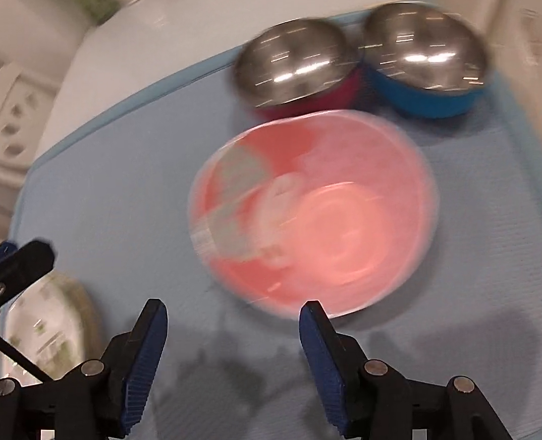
Prompt: Range to the point at (310, 69)?
Response: Around 277 mm

Prompt: For the log: distance between the point at (270, 202) and the point at (421, 203)?
Response: Around 110 mm

Prompt: Looking at this photo, what's the depth of the point at (269, 125)?
Response: Around 217 mm

Prompt: The point at (360, 67) from the point at (269, 125), distance?
Response: Around 93 mm

